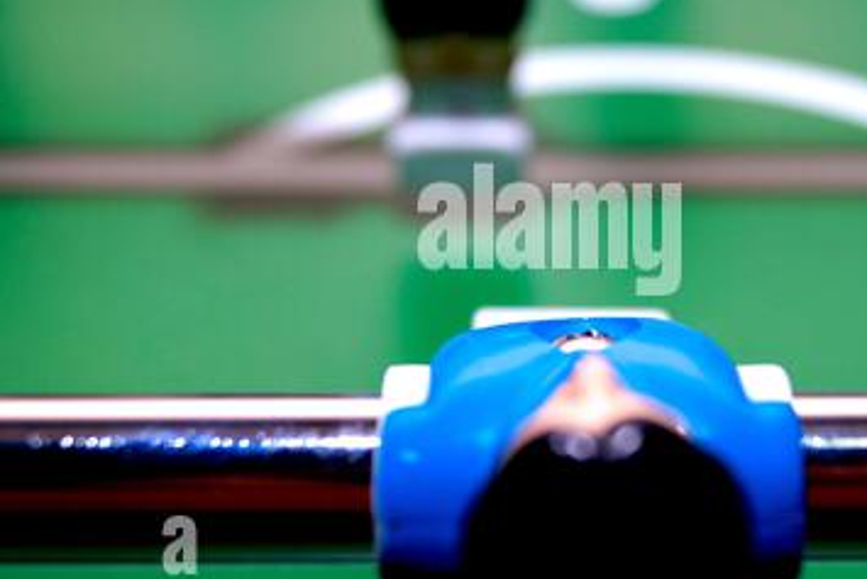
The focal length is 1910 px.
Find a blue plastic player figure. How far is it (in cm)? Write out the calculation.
Position in the image: (587, 470)
Edges: (377, 465), (802, 475)
Size in the image = sqrt((802 - 377)**2 + (475 - 465)**2) = 425 px
Physical size ~ 3.2 cm
Depth = focal length * physical size / size in the image = 1910 * 3.2 / 425 = 14.4 cm
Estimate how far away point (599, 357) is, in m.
0.148
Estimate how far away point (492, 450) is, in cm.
14.3
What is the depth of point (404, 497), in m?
0.145
